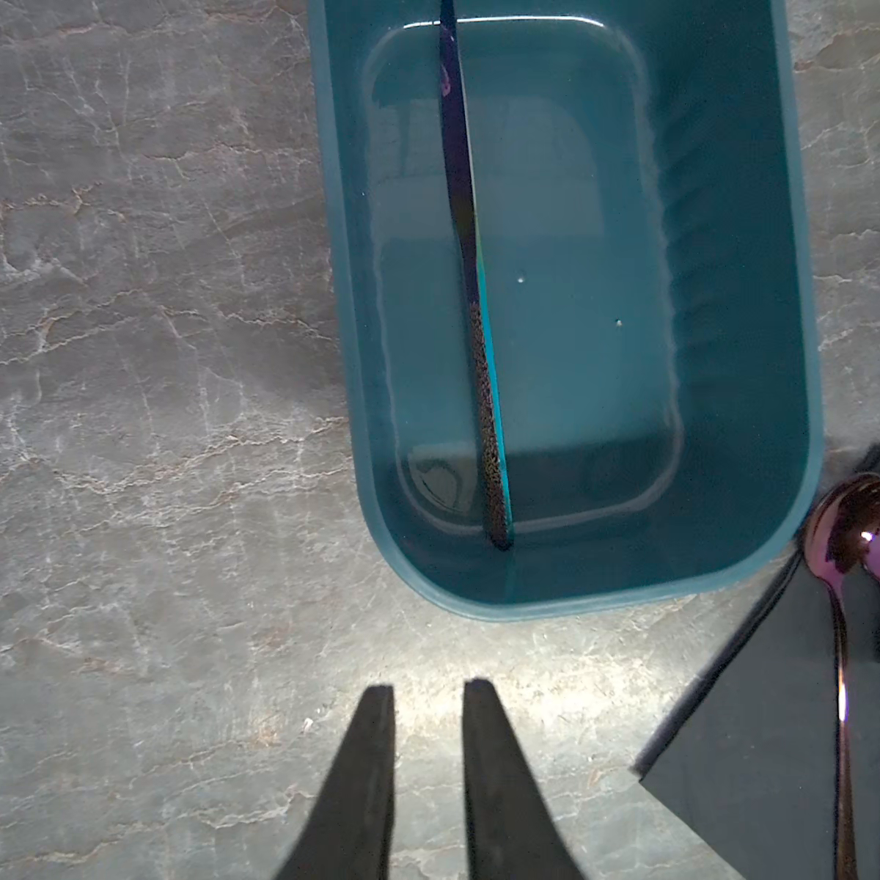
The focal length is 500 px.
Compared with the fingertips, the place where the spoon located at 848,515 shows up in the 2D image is higher.
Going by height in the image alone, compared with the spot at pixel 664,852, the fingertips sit higher.
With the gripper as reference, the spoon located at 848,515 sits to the right.
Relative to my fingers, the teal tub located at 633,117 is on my right.
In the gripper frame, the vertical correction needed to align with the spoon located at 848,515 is 4 cm down.
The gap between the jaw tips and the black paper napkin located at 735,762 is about 23 cm.
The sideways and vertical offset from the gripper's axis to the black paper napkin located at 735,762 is 16 cm to the right and 15 cm down.
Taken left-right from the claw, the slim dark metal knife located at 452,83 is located 2 cm to the right.
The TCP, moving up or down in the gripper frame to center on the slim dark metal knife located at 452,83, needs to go 12 cm up.
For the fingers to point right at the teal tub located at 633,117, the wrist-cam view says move up.
